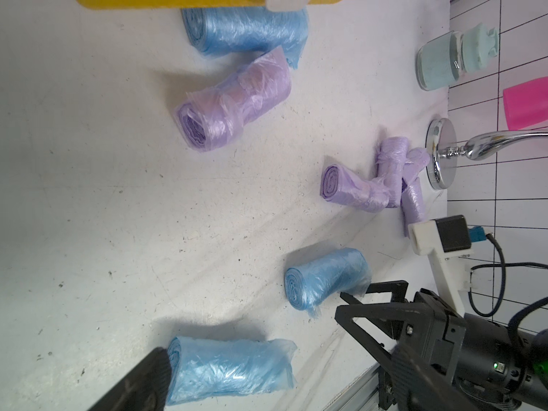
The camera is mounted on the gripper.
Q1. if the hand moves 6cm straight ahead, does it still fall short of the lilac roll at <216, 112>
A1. Yes.

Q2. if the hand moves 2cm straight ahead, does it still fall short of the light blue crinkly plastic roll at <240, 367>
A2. Yes.

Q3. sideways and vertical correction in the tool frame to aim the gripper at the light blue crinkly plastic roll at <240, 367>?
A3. Left 2.6cm; down 9.3cm.

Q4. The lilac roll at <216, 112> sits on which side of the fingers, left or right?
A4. Left.

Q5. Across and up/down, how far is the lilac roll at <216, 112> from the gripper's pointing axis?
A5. Left 3.9cm; up 7.3cm.

